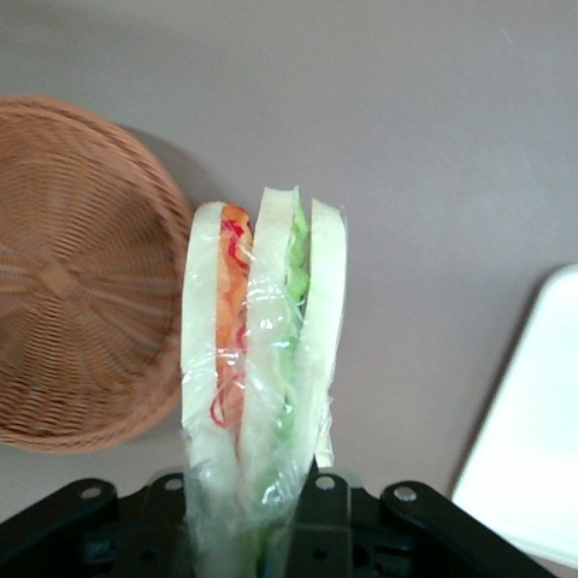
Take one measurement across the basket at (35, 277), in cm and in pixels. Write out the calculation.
Actual size ≈ 28.9 cm
Edge pixels: (52, 99), (52, 450)
Size in pixels = 450 - 99 = 351 px
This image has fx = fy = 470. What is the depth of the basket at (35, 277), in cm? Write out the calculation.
Distance from the camera = focal length * actual size / size in pixels = 470 * 28.9 / 351 = 38.7 cm
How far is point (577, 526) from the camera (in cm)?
43.6
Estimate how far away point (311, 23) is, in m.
0.371
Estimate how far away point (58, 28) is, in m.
0.387
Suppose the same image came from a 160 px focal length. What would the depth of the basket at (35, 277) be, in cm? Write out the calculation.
Distance from the camera = focal length * actual size / size in pixels = 160 * 28.9 / 351 = 13.2 cm
